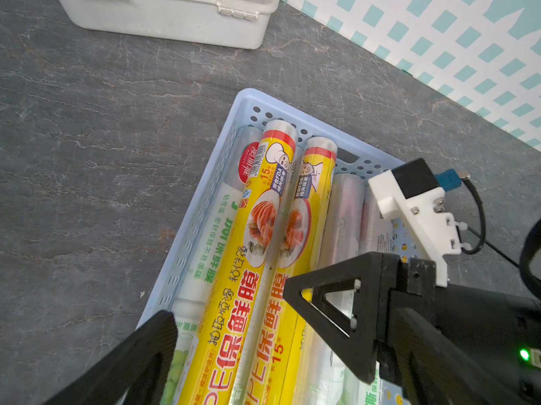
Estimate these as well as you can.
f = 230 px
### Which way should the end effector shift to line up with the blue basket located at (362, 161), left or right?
Right.

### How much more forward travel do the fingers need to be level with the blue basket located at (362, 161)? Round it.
21 cm.

